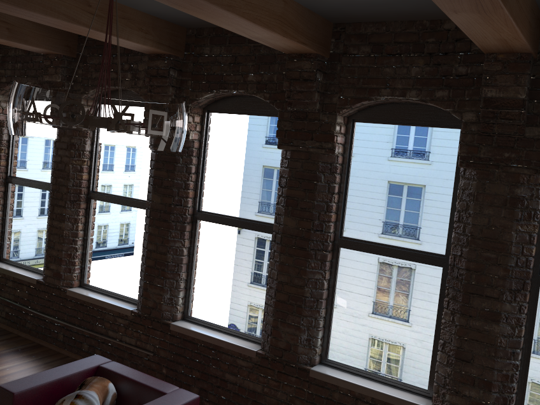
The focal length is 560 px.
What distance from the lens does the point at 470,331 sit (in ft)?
12.6

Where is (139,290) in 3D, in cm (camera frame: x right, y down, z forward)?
(-128, 86, 556)

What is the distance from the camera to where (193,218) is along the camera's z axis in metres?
5.31

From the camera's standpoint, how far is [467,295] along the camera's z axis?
152 inches

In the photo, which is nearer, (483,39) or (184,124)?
(184,124)

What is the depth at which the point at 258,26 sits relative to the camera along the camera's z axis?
3472 mm

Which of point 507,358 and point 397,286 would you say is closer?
point 507,358

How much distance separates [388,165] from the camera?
14.2ft

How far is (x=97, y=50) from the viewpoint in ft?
18.6

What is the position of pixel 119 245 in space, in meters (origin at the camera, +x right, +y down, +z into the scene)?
(-1.56, 0.44, 5.85)

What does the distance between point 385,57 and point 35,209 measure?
449 cm

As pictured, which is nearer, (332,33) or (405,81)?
(405,81)

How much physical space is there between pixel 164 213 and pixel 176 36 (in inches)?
63.4

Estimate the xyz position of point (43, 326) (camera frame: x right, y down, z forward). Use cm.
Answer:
(-249, 136, 627)

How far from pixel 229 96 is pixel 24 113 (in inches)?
113

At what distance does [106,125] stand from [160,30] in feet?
8.99

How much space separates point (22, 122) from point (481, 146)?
281cm

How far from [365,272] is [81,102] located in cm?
279

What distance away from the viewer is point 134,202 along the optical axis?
5712mm

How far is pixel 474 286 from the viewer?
3828 mm

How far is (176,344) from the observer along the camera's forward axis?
5.24m

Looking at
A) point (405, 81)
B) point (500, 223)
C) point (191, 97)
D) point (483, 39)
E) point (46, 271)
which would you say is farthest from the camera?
point (46, 271)

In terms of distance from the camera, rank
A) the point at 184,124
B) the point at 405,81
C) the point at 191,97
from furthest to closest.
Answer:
1. the point at 191,97
2. the point at 405,81
3. the point at 184,124
